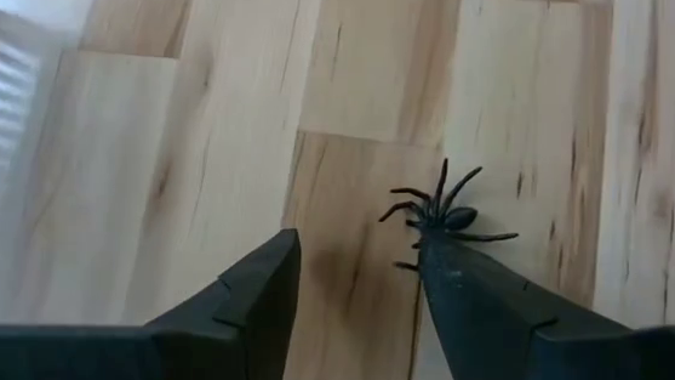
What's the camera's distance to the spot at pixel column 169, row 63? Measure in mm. 103 mm
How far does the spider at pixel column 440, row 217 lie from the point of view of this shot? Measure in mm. 93 mm
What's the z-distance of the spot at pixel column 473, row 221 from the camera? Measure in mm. 93 mm
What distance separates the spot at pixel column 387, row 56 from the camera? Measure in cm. 9.7 cm
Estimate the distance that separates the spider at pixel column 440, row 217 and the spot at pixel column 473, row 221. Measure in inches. 0.3 in
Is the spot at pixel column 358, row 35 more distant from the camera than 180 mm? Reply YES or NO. NO
